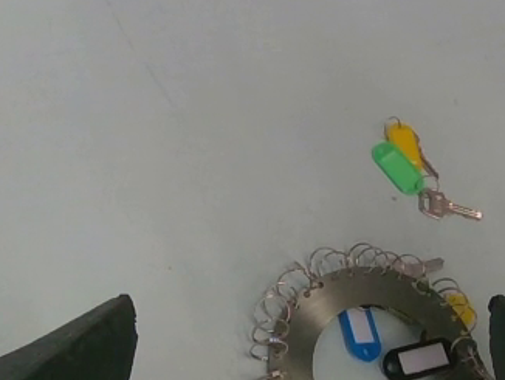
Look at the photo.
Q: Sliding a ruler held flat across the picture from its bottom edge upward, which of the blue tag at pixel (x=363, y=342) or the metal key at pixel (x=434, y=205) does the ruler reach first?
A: the blue tag
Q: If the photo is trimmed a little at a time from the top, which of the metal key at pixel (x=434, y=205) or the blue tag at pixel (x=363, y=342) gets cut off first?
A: the metal key
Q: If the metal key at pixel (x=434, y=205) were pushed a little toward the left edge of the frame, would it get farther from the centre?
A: no
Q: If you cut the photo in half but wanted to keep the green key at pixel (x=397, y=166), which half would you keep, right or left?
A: right
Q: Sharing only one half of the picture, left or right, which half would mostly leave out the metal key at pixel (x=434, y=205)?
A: left
